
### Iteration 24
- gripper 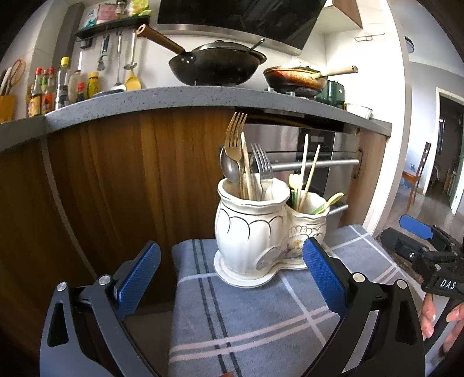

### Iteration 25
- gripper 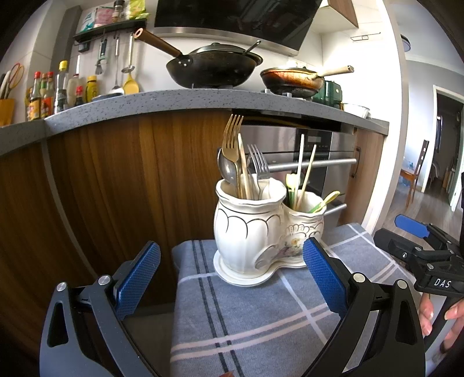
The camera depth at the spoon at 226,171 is 223 mm.
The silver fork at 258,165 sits 235 mm from the camera.
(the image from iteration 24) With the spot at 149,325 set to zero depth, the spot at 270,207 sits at -357 mm.
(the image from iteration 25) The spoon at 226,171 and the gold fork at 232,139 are 44 mm apart.
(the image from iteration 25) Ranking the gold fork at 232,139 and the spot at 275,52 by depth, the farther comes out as the spot at 275,52.
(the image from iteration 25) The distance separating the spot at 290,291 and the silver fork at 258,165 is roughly 198 mm.
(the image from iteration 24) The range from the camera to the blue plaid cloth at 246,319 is 196 mm.
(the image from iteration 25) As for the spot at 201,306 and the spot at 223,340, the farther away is the spot at 201,306.
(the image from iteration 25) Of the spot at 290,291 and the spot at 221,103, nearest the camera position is the spot at 290,291.
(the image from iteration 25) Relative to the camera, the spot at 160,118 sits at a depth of 337 mm.
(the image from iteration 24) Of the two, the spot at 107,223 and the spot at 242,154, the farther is the spot at 107,223.
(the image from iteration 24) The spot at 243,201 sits 182 mm from the camera.
